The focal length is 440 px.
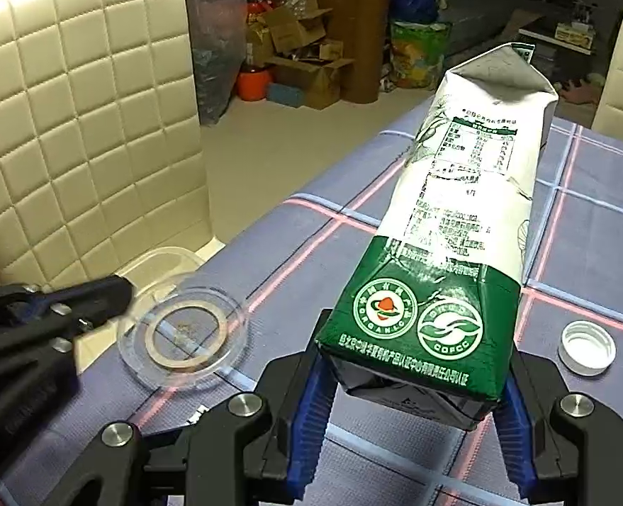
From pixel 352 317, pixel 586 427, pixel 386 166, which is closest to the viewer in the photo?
pixel 586 427

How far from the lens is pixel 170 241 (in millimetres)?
722

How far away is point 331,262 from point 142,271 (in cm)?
31.7

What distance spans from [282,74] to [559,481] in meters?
2.469

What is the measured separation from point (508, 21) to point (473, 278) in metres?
4.938

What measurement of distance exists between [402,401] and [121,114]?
578mm

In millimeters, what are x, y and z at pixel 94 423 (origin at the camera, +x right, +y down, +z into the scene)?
(-131, 98, 219)

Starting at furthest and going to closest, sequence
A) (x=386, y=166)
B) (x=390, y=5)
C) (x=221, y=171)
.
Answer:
(x=390, y=5) > (x=221, y=171) > (x=386, y=166)

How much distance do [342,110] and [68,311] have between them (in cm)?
229.7

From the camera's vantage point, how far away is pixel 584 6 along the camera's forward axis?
4.027 m

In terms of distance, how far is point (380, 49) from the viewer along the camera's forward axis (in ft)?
7.265

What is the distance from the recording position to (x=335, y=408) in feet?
0.759

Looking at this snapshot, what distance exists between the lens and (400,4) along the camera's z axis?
2.353m

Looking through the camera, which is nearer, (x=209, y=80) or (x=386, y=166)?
(x=386, y=166)

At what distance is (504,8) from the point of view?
3726mm

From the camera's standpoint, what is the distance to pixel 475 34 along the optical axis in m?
3.283

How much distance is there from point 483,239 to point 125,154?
0.593m

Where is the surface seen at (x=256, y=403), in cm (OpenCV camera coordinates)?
(-1.2, 2.9, 8.1)

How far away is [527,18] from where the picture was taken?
364.9cm

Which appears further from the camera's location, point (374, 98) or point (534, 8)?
point (534, 8)

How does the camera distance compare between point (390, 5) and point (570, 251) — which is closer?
point (570, 251)

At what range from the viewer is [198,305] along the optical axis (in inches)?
11.35

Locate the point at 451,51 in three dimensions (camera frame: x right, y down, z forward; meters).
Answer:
(1.016, -1.544, 2.960)
